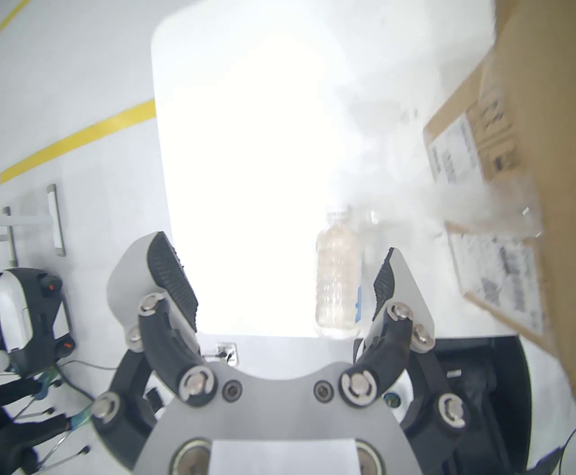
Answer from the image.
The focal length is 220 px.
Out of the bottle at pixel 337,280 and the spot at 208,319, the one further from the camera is the spot at 208,319.
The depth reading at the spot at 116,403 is 6.6cm.
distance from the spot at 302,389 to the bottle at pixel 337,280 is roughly 28.2cm
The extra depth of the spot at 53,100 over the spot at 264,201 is 91.9cm.
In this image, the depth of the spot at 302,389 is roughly 5.7cm.
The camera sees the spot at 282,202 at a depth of 34.0cm.
